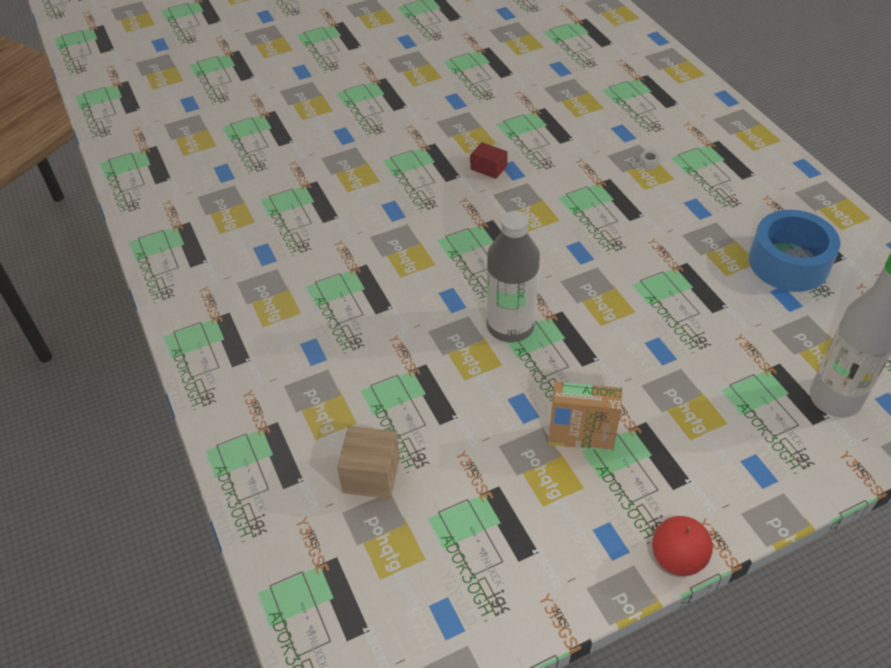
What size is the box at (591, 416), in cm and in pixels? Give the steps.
Physical span ≈ 7.2 cm
Edges: (551, 412), (618, 419)
Apparent span = √((618 - 551)² + (419 - 412)²) = 67 px
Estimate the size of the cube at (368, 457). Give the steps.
Physical span ≈ 7.2 cm
Edges: (364, 495), (372, 429)
Apparent span = √((372 - 364)² + (495 - 429)²) = 66 px
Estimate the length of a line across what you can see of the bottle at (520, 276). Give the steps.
Physical span ≈ 5.9 cm
Edges: (487, 276), (538, 277)
Apparent span = √((538 - 487)² + (277 - 276)²) = 51 px
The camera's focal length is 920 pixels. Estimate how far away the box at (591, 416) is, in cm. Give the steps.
Depth = focal length × physical span / apparent span = 920 × 7.2 / 67 = 98.9 cm
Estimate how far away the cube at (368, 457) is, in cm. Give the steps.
Depth = focal length × physical span / apparent span = 920 × 7.2 / 66 = 100.4 cm
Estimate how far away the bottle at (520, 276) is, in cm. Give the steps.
Depth = focal length × physical span / apparent span = 920 × 5.9 / 51 = 106.4 cm
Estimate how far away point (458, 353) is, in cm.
113.7
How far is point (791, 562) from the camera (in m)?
1.667
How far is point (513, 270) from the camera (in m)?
1.051
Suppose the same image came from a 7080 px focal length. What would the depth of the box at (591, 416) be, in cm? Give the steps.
Depth = focal length × physical span / apparent span = 7080 × 7.2 / 67 = 760.8 cm
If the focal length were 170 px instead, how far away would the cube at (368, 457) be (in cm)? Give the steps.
Depth = focal length × physical span / apparent span = 170 × 7.2 / 66 = 18.5 cm
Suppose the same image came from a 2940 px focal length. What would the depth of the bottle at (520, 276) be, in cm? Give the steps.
Depth = focal length × physical span / apparent span = 2940 × 5.9 / 51 = 340.1 cm
